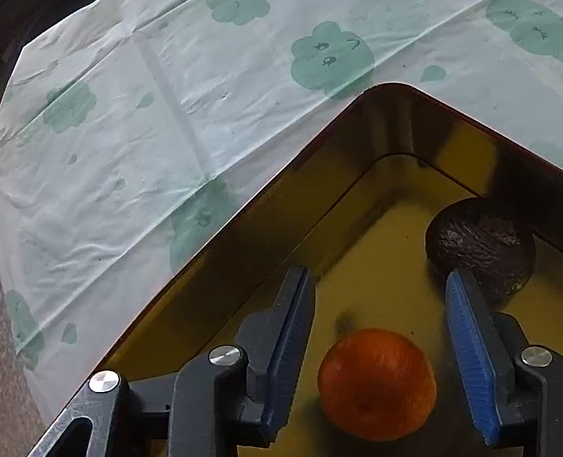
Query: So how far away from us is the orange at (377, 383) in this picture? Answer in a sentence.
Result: Along the camera's viewing axis, the orange at (377, 383) is 0.112 meters out.
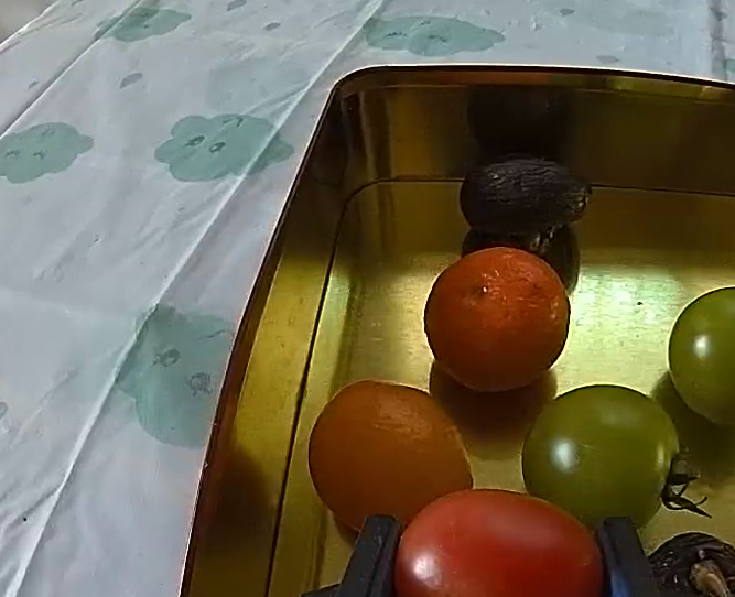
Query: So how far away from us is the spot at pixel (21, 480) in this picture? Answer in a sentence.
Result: Along the camera's viewing axis, the spot at pixel (21, 480) is 0.185 meters out.
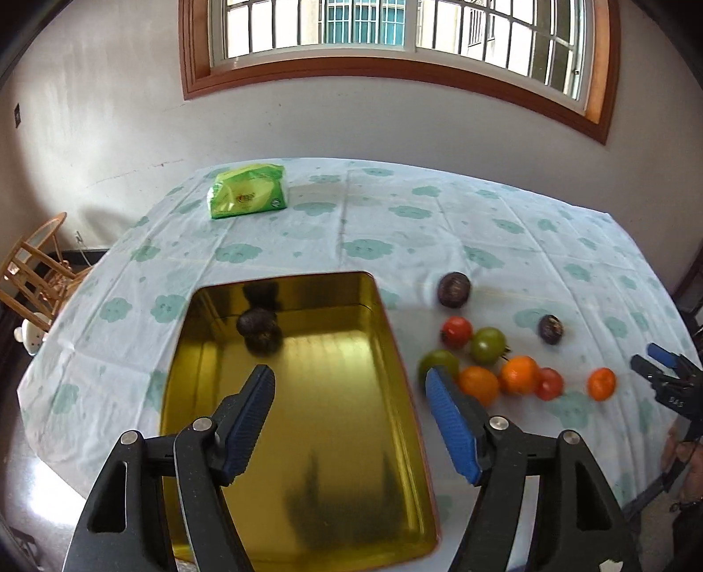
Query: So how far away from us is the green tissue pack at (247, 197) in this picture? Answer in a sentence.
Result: Along the camera's viewing axis, the green tissue pack at (247, 197) is 0.408 meters out.
